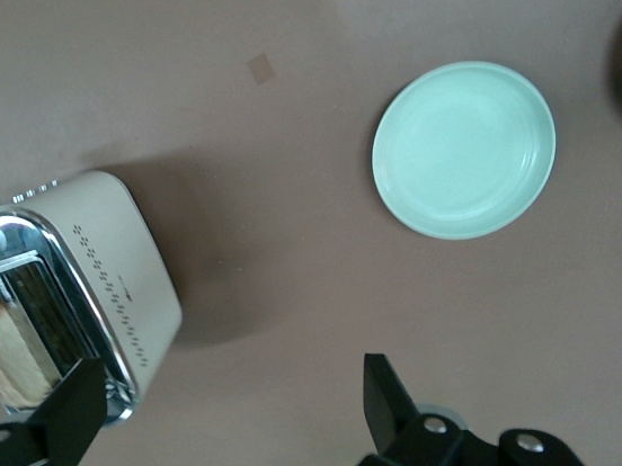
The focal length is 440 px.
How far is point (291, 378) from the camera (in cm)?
62.5
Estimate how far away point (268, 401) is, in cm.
64.1
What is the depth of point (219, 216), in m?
0.564
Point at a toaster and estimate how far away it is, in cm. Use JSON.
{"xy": [67, 258], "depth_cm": 40.0}
